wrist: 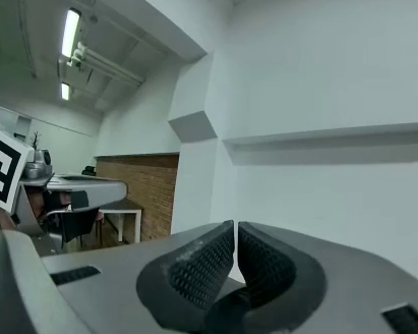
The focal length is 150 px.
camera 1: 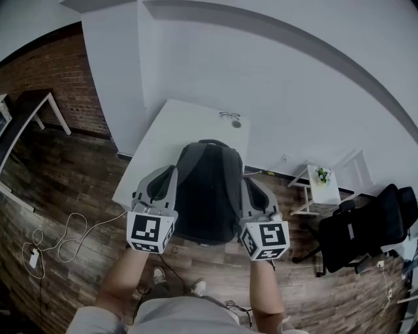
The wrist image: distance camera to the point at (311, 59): 63.7 cm
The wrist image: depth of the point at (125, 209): 197.7 cm
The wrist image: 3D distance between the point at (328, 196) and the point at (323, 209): 7.7 cm
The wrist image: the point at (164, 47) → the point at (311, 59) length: 244.7 cm
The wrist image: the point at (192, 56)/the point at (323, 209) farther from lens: the point at (192, 56)
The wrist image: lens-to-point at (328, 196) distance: 66.6 cm
